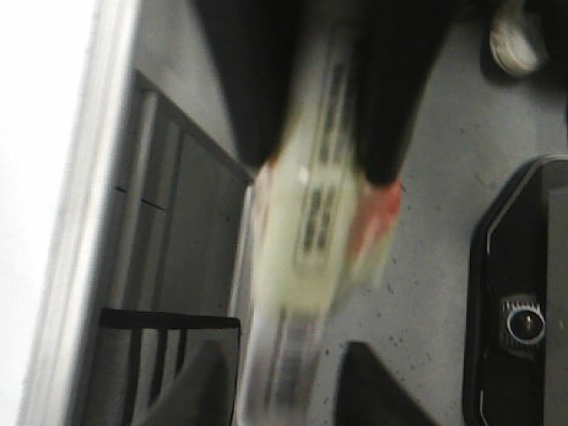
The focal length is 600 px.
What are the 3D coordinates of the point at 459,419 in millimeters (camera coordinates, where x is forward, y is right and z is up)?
(980, 282, -331)

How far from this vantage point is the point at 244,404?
0.121 meters

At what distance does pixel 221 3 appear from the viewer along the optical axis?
8.3cm

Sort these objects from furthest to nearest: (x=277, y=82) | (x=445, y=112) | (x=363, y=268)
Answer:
(x=445, y=112) → (x=363, y=268) → (x=277, y=82)

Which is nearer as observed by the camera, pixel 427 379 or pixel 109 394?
pixel 109 394

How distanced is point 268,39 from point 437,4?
0.024 m

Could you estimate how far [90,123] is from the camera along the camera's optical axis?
27.6 centimetres

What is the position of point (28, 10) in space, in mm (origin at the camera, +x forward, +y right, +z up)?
(264, -111, 88)

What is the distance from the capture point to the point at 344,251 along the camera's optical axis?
105 mm

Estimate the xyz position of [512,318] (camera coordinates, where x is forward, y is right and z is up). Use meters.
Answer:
(0.823, 0.308, -0.143)

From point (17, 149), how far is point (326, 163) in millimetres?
203

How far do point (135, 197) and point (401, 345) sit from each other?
28.07 inches

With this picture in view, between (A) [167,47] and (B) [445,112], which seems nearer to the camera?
(A) [167,47]

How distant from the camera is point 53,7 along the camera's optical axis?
0.270 m

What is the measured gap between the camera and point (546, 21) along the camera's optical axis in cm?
93.3

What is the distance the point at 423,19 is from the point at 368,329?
97.7cm

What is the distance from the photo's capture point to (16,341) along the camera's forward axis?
10.03 inches

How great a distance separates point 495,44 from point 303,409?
1.000 metres

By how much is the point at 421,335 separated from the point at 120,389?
706 mm

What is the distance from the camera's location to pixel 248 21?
3.32 inches

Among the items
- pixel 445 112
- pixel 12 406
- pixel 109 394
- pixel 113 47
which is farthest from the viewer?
pixel 445 112

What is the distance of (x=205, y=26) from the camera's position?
0.086 metres
